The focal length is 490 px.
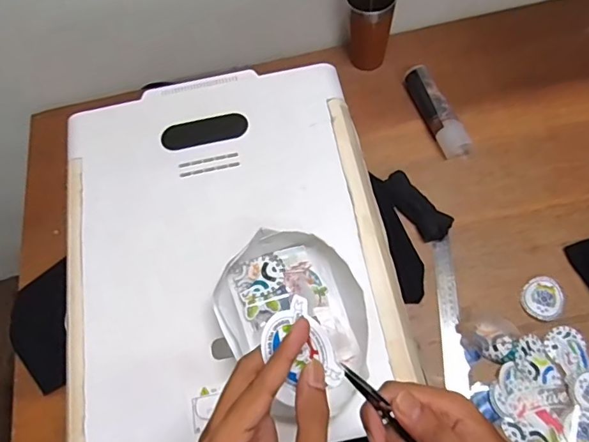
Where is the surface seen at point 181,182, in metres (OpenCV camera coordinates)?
(-0.153, -0.052, 0.656)

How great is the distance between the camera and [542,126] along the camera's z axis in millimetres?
843

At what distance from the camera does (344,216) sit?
2.007 feet

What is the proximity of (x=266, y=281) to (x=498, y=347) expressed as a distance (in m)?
0.35

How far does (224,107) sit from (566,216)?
0.56m

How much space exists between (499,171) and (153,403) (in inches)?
25.22

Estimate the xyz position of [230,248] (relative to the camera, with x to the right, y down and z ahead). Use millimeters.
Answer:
(-80, 34, 609)

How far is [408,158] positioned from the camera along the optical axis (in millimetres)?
824

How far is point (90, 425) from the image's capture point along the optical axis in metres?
0.54

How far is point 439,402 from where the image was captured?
13.05 inches

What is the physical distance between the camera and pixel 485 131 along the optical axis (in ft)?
2.76

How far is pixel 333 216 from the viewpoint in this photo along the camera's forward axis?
2.016 feet

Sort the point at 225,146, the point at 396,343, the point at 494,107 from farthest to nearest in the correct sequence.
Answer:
1. the point at 494,107
2. the point at 225,146
3. the point at 396,343

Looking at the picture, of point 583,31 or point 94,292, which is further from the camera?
point 583,31

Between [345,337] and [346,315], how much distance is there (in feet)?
0.09

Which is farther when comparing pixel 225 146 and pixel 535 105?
pixel 535 105

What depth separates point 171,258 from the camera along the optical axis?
24.04 inches

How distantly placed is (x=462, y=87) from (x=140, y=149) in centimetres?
60.8

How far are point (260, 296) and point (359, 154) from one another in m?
0.24

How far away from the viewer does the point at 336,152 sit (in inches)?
25.66

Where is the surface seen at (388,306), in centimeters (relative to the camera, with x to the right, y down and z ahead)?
(11.0, 10.0, 57.0)

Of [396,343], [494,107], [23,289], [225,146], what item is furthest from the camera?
[494,107]

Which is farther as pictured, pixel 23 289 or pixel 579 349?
pixel 23 289
